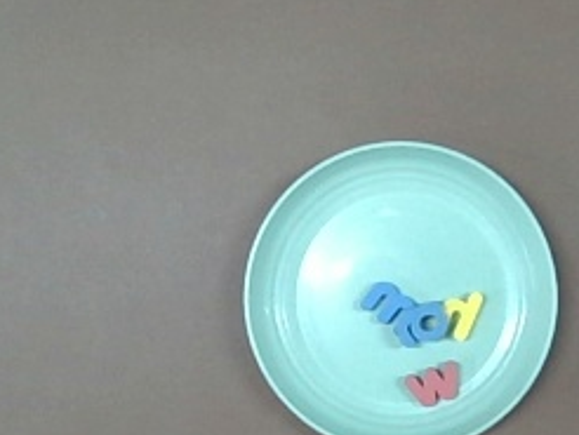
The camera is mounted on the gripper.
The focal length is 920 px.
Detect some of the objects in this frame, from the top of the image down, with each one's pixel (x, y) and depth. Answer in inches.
- blue letter: [387, 302], 23.5 in
- red letter w: [436, 384], 23.7 in

